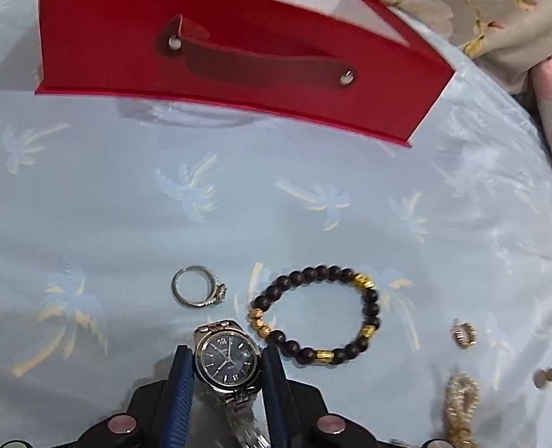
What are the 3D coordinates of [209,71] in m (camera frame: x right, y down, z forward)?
(-0.040, -0.099, 0.217)

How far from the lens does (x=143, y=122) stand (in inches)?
8.84

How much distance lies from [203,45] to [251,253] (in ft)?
0.409

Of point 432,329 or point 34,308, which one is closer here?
point 34,308

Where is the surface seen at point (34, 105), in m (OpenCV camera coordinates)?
(-0.163, -0.088, 0.203)

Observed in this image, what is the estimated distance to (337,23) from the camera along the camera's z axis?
0.741ft

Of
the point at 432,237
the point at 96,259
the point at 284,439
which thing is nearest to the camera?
the point at 284,439

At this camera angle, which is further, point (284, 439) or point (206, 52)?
point (206, 52)

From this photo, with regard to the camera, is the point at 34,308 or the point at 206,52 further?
the point at 206,52

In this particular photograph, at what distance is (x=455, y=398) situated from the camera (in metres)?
0.172

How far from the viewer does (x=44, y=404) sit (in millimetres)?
106

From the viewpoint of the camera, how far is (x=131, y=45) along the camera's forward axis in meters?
0.210

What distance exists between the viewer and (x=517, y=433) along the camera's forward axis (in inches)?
6.84

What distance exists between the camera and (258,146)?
247 millimetres

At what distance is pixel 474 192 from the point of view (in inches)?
12.97

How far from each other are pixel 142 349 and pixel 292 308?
75 mm

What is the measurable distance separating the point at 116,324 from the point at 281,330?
7.6cm

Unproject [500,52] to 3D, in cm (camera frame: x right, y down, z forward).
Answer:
(48.3, -36.8, 60.2)

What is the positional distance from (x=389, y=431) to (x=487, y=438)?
0.080 meters

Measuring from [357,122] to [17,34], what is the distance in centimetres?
33.9

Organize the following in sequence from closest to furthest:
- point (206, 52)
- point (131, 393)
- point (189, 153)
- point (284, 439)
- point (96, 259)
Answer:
point (284, 439) < point (131, 393) < point (96, 259) < point (206, 52) < point (189, 153)

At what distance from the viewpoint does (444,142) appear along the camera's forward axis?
367mm

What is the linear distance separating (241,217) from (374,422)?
0.420 ft
